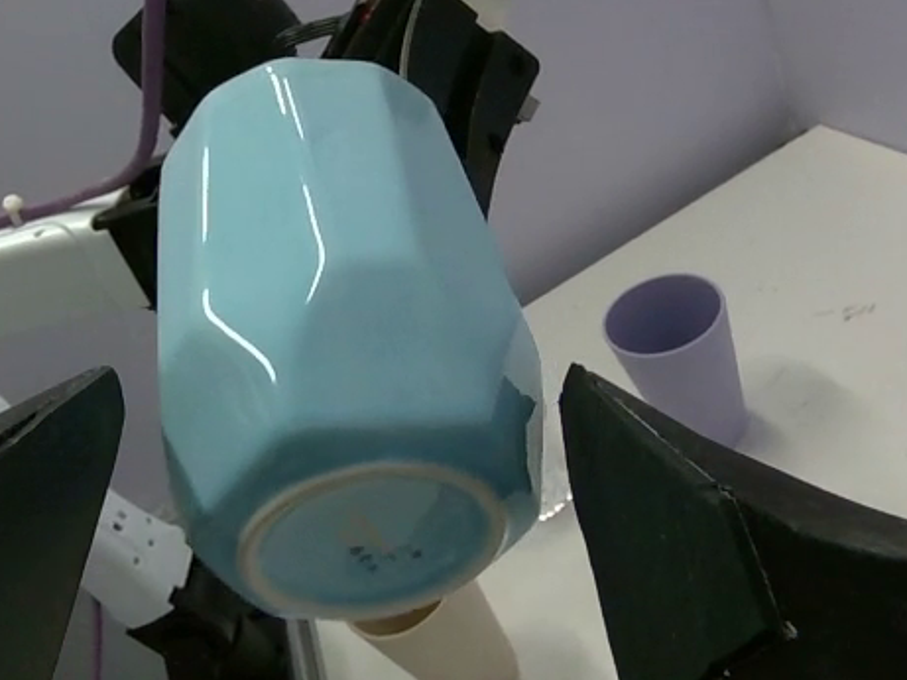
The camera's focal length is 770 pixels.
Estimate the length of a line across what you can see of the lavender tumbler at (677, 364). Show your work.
Real span ~ 7.6 cm
Opposite edges: (629, 374), (735, 353)
Span in the image = sqrt((735 - 629)**2 + (374 - 353)**2) = 108 px
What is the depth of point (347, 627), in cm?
64.9
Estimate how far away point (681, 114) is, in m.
0.85
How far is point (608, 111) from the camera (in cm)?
83.1
